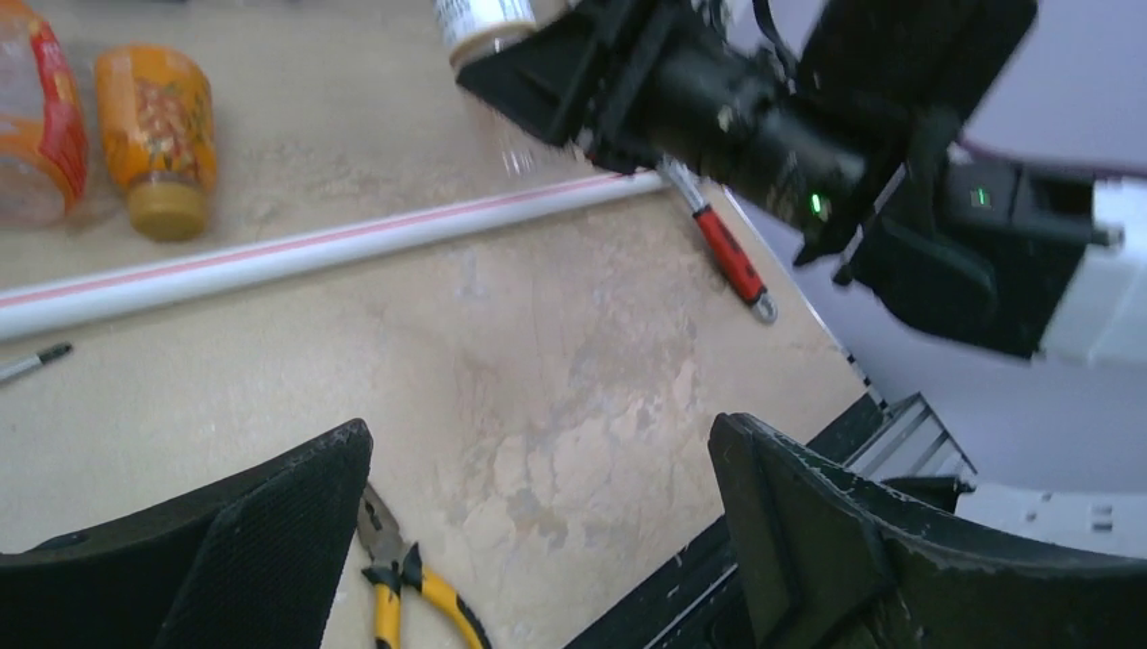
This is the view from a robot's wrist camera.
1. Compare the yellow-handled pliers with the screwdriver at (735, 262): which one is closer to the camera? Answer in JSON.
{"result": "yellow-handled pliers"}
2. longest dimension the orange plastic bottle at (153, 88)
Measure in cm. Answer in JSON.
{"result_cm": 12.2}
